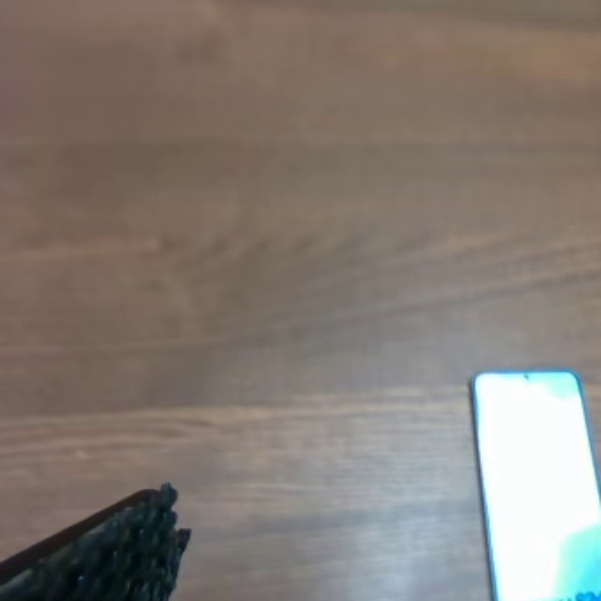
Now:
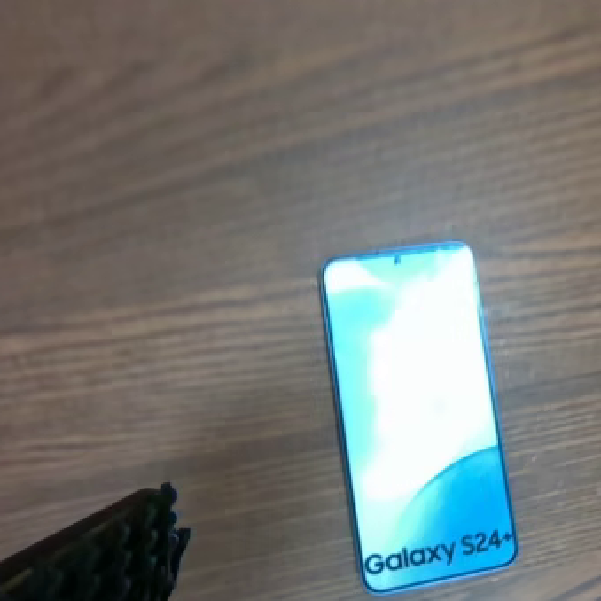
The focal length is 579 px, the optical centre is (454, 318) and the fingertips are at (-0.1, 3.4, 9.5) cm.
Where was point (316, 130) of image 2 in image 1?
[470, 287]
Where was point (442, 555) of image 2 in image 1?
out of view
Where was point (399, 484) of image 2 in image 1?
[527, 546]
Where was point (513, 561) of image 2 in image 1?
out of view
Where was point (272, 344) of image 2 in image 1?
[434, 431]
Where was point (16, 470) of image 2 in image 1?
[247, 505]
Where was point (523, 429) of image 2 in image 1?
out of view
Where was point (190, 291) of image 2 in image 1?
[380, 387]
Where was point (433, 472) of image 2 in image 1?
[553, 539]
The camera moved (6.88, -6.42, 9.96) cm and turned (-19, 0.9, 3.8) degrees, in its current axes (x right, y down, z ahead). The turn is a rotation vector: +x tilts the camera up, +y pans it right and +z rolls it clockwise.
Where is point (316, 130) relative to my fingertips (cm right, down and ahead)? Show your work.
Same point in image 1: (470, 287)
Lens distortion: small
With the camera's turn undone = (470, 287) rotated by (19, -0.9, -3.8) degrees = (453, 83)
Disparity in x = 453 − 316 = 137 px
Pixels from centre = 453 − 454 = -1 px
Depth = (focal length × move right − pixels from centre × move ahead) / disparity = (579 × 6.88 − (-1) × 9.96) / 137 = (3983.52 − (-9.96)) / 137 = 3993.48 / 137 = 29.1 cm
Right of the camera = (x − centre x) × depth / focal length = (316 − 454) × 29.1 / 579 = -6.9 cm
Down from the camera = (y − centre y) × depth / focal length = (130 − 318) × 29.1 / 579 = -9.4 cm
From the fingertips = (right, down, depth) − fingertips = (-6.9, -9.4, 29.1) − (-0.1, 3.4, 9.5) = (-6.8, -12.8, 19.6) cm
Is that point where the fingertips would close? no
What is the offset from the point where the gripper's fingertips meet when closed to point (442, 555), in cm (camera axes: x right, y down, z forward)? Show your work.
Same point in image 1: out of view, so can't triangulate
Depth by eye ≈ 26.8 cm
Right of the camera = (x − centre x) × depth / focal length = (442 − 454) × 26.8 / 579 = -0.6 cm
Down from the camera = (y − centre y) × depth / focal length = (555 − 318) × 26.8 / 579 = 11.0 cm
From the fingertips = (right, down, depth) − fingertips = (-0.6, 11.0, 26.8) − (-0.1, 3.4, 9.5) = (-0.5, 7.6, 17.3) cm
Is that point where the fingertips would close? no
